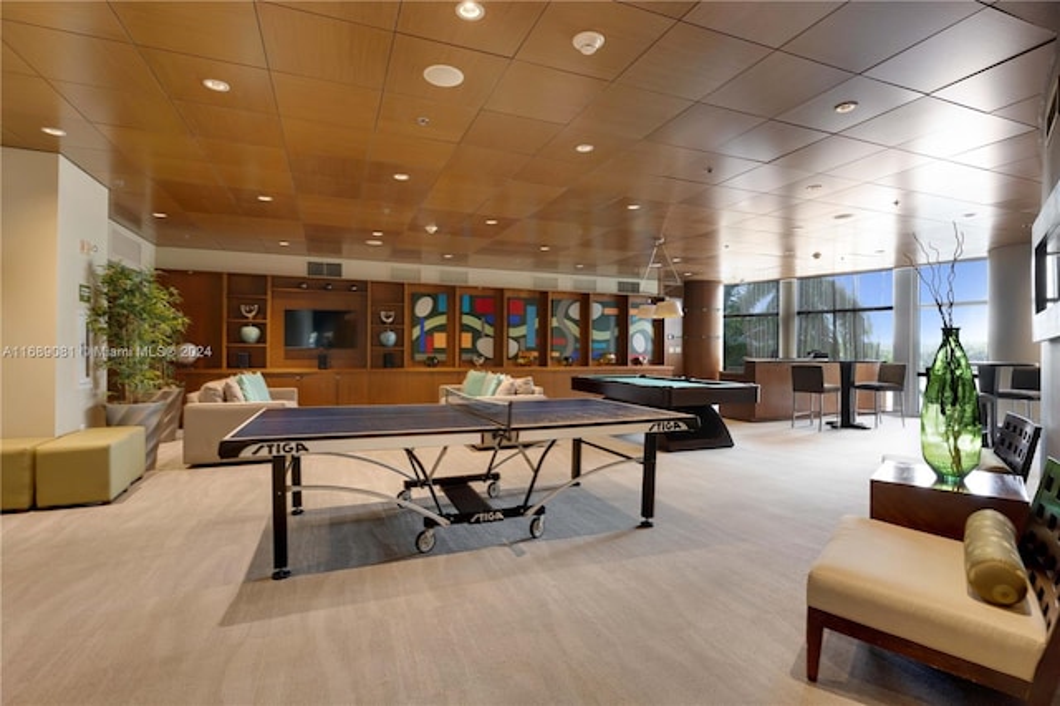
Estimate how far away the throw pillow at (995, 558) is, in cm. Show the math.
Edges: (980, 509), (1004, 607)
Actual span ≈ 34.9 cm
Apparent span = √((1004 - 980)² + (607 - 509)²) = 101 px
Focal length ≈ 510 px
Depth = focal length · actual span / apparent span = 510 · 34.9 / 101 = 176.2 cm
